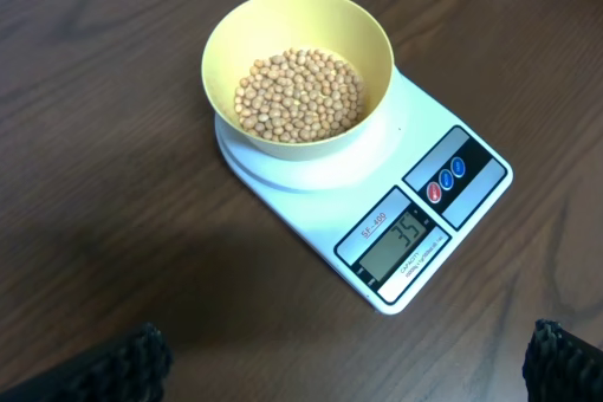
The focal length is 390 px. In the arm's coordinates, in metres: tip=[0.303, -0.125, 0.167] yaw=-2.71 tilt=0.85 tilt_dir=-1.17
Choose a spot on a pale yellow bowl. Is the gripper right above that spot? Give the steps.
Pale yellow bowl: at (270, 25)
Spot straight below the gripper: (340, 362)
Gap right in the image ≈ -0.055 m
Gap up in the image ≈ 0.221 m
Image right, in the arm's axes = (cos(yaw), sin(yaw)) = (cos(-2.71), sin(-2.71)) = (-0.908, -0.418)
Image up, in the arm's axes = (-sin(yaw), cos(yaw)) = (0.418, -0.908)
Move = gap right × image right + gap up × image up = -0.055 × (-0.908, -0.418) + 0.221 × (0.418, -0.908) = (0.142, -0.178) m
New position = tip + move = (0.303, -0.125) + (0.142, -0.178) = (0.445, -0.303) m
Length of the move = √(0.142² + (-0.178)²) = 0.228 m
Lined up (within 0.02 m)? 0.228 ≥ 0.02, so no
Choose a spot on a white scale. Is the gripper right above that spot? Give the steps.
White scale: at (383, 202)
Spot straight below the gripper: (340, 362)
Gap right in the image ≈ 0.028 m
Gap up in the image ≈ 0.107 m
Image right, in the arm's axes = (cos(yaw), sin(yaw)) = (cos(-2.71), sin(-2.71)) = (-0.908, -0.418)
Image up, in the arm's axes = (-sin(yaw), cos(yaw)) = (0.418, -0.908)
Move = gap right × image right + gap up × image up = 0.028 × (-0.908, -0.418) + 0.107 × (0.418, -0.908) = (0.019, -0.109) m
New position = tip + move = (0.303, -0.125) + (0.019, -0.109) = (0.322, -0.234) m
Length of the move = √(0.019² + (-0.109)²) = 0.111 m
Lined up (within 0.02 m)? 0.111 ≥ 0.02, so no
